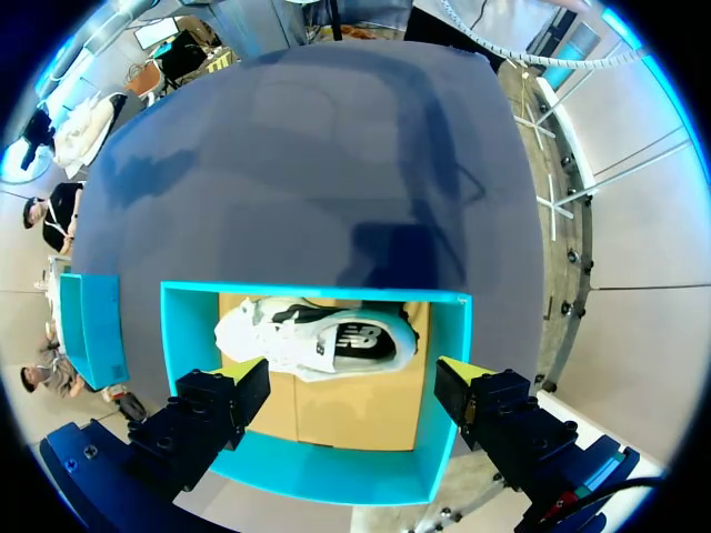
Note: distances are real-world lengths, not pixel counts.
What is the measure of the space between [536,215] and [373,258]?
0.329 metres

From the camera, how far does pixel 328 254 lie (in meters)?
0.362

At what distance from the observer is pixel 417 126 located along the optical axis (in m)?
0.365

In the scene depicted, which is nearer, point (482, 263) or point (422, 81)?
point (482, 263)

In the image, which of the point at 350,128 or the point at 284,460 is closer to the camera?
the point at 284,460

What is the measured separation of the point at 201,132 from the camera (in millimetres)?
404

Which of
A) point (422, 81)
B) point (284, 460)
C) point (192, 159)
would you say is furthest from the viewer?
point (192, 159)

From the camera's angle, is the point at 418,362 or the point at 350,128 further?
the point at 350,128

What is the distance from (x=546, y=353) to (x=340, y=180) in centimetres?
150.5

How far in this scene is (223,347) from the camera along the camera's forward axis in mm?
296

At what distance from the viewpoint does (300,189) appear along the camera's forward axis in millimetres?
373

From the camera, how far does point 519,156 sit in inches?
13.70

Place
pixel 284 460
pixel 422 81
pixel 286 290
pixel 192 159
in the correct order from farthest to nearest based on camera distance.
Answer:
pixel 192 159, pixel 422 81, pixel 284 460, pixel 286 290

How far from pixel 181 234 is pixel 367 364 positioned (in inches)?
17.12

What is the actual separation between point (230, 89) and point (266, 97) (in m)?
0.147

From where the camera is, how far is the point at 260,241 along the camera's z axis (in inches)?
14.65

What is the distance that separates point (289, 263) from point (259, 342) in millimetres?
140

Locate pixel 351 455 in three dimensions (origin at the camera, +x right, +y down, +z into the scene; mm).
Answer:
(-4, 317, 314)

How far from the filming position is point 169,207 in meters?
0.397

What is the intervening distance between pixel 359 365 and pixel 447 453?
159 mm

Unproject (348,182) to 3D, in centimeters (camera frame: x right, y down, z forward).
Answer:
(-0.9, -14.7, 36.7)

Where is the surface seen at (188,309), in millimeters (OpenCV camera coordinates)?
(-245, 55, 283)

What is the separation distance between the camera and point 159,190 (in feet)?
1.325
